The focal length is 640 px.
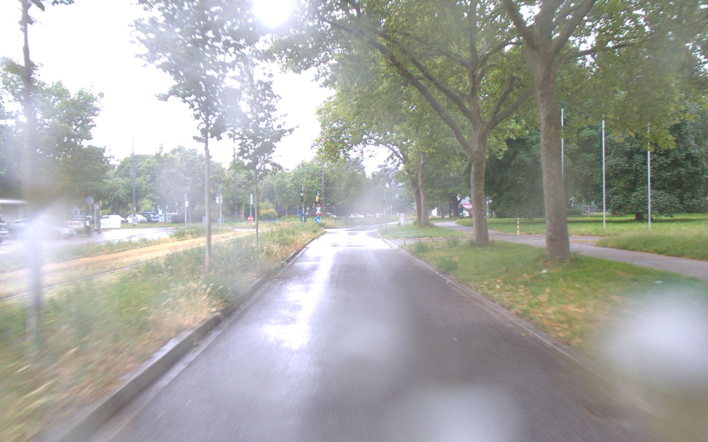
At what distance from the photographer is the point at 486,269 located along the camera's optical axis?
15.9m

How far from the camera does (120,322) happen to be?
7.55 m

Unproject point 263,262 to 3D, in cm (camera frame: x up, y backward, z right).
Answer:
(-93, -1496, -212)

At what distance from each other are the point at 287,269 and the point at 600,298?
9.13 m

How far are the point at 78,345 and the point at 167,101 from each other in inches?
302

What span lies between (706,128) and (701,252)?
3770 cm

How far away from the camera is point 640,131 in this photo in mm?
24242

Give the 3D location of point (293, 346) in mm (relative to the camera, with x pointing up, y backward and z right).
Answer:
(-1377, -7372, -691)

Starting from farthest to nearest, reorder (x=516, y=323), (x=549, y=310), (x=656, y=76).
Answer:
(x=656, y=76), (x=549, y=310), (x=516, y=323)

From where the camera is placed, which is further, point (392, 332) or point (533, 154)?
point (533, 154)

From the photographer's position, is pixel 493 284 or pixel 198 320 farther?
pixel 493 284

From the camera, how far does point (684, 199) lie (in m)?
43.6

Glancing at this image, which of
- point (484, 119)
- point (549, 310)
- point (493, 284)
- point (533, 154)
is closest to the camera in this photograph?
point (549, 310)

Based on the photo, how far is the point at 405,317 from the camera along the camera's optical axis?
9.44 m

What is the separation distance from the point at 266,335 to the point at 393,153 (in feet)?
149

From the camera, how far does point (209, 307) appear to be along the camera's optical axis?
865 centimetres

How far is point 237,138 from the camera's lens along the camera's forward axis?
1991 centimetres

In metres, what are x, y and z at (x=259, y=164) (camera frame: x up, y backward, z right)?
(1.73, -20.45, -3.01)

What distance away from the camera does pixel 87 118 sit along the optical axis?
50.5m

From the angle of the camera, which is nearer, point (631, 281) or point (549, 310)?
point (549, 310)

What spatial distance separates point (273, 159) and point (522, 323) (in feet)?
40.8

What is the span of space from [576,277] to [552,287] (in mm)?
1449

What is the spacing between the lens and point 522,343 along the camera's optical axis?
7647 mm
